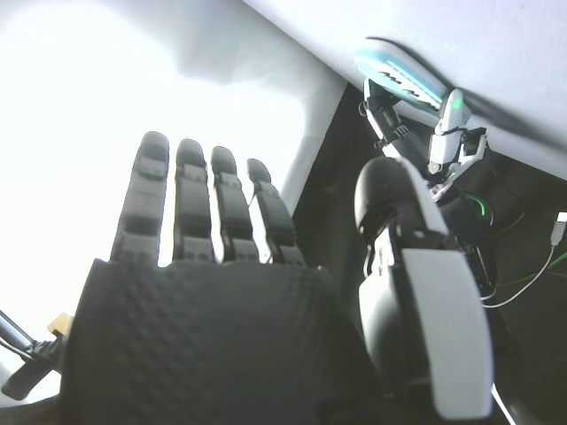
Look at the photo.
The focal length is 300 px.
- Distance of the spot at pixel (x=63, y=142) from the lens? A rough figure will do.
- 44 cm
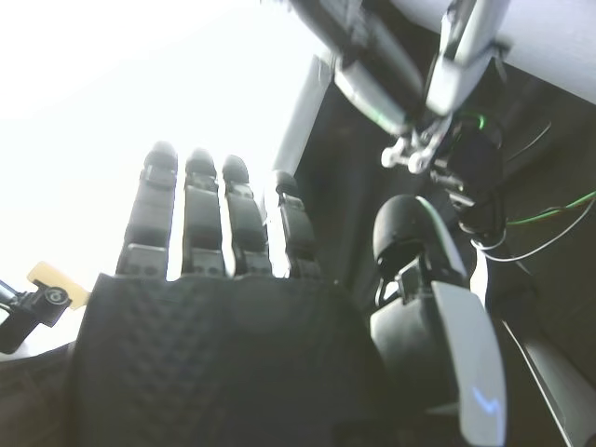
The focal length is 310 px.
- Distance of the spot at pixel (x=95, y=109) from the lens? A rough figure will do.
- 43 cm
